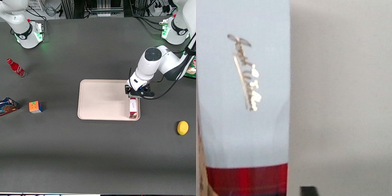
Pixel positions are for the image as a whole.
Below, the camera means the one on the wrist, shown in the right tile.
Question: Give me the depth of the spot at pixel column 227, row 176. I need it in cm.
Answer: Approximately 13.7 centimetres.

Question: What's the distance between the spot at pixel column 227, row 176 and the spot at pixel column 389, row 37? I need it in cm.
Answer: Approximately 15.7 centimetres.

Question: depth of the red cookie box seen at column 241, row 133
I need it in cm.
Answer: Approximately 13.8 centimetres.

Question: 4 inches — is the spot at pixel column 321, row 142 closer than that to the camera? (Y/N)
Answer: N.

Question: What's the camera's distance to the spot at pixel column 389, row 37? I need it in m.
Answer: Approximately 0.244 metres.

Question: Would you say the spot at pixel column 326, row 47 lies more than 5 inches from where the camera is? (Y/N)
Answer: Y.

